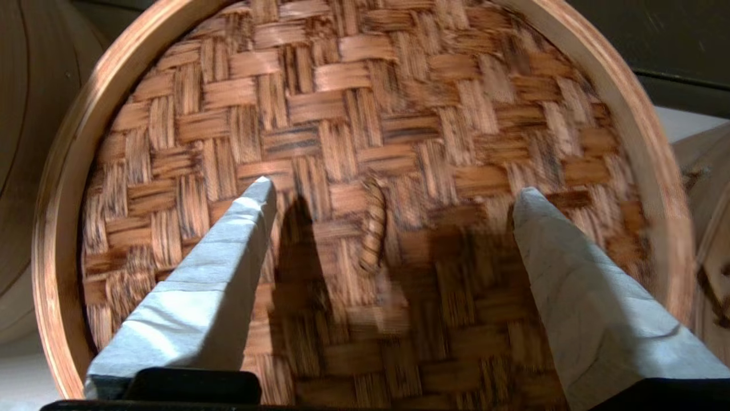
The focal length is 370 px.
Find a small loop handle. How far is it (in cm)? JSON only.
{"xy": [373, 228], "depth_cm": 15.2}
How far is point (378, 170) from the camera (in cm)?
15.6
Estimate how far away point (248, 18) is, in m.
0.17
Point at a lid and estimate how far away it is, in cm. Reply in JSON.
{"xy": [365, 85], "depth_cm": 16.3}
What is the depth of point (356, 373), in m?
0.15
